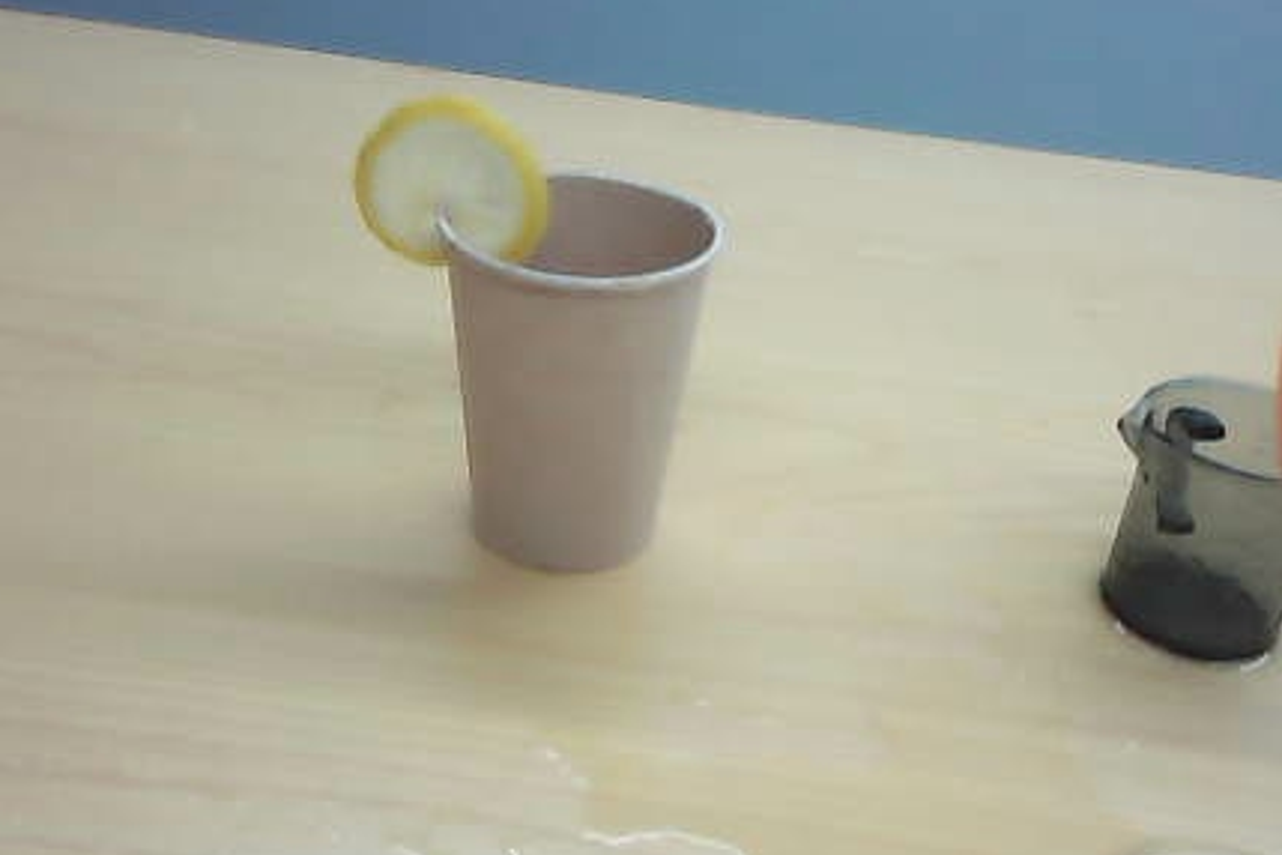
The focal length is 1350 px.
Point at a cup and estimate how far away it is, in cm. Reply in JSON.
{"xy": [572, 339], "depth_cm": 32.3}
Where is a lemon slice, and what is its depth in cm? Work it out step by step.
Pixel: (446, 159)
Opposite edges: (354, 179), (545, 179)
Size in pixels = 545 - 354 = 191 px
Physical size ≈ 4.9 cm
Depth = focal length × physical size / size in pixels = 1350 × 4.9 / 191 = 34.6 cm
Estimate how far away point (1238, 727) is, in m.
0.35
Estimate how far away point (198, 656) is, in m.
0.33
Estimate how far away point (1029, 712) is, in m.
0.35
